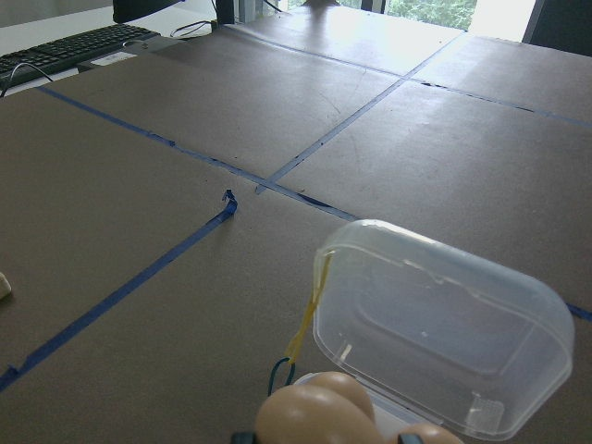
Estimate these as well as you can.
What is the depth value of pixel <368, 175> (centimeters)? 47.5
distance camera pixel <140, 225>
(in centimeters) 38.5
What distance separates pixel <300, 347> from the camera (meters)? 0.292
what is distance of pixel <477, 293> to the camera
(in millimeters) 159
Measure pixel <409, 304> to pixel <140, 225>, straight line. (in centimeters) 27.4
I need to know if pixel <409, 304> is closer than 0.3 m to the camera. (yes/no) yes
